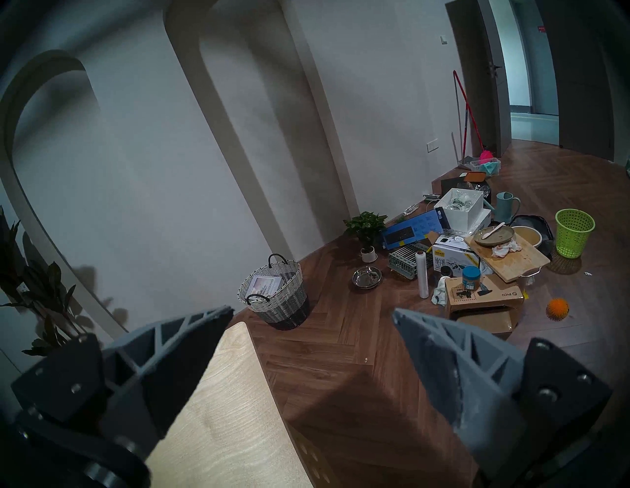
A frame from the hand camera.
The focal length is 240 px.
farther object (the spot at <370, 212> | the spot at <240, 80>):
The spot at <370, 212>
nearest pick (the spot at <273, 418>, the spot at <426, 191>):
The spot at <273, 418>
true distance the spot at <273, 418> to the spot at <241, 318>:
1.47 m
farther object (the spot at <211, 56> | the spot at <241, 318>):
The spot at <241, 318>
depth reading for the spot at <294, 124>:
1.72 m
